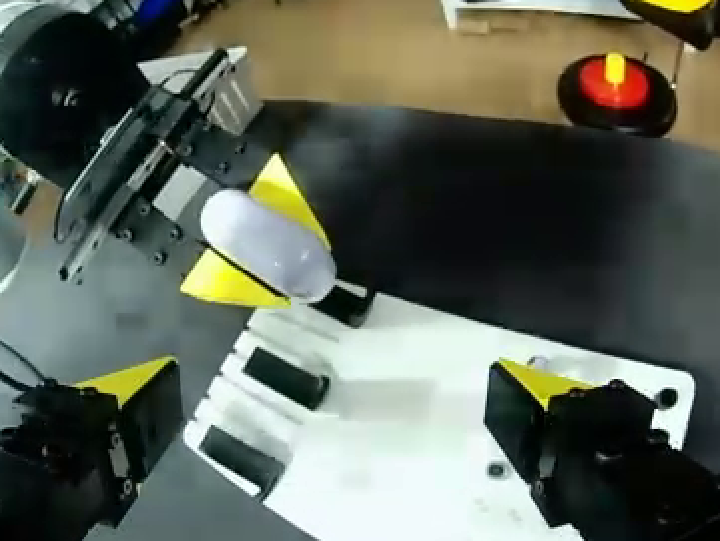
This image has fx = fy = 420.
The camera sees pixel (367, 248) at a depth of 32 cm.
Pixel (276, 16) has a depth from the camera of 252 cm.
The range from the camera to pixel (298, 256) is 15 cm.
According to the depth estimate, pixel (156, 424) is 9 cm from the camera.
